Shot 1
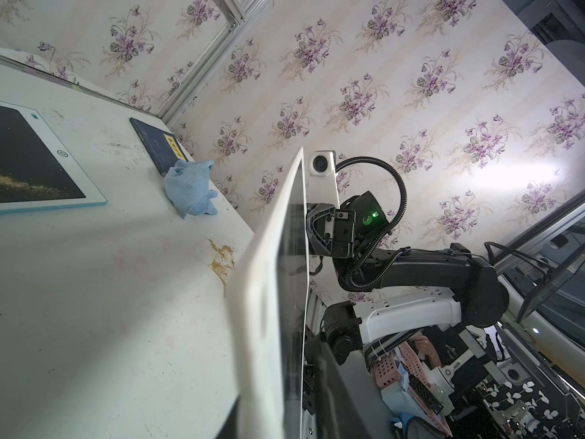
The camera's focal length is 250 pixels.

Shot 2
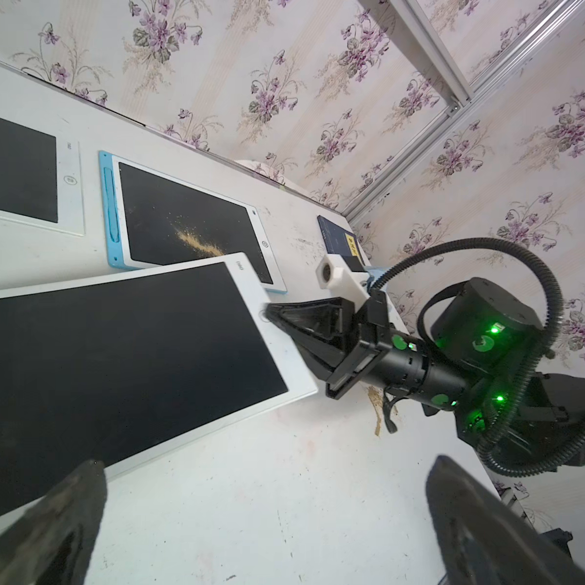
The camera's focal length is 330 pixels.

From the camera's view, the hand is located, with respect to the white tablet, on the right.
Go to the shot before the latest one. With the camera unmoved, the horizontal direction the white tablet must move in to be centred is right.
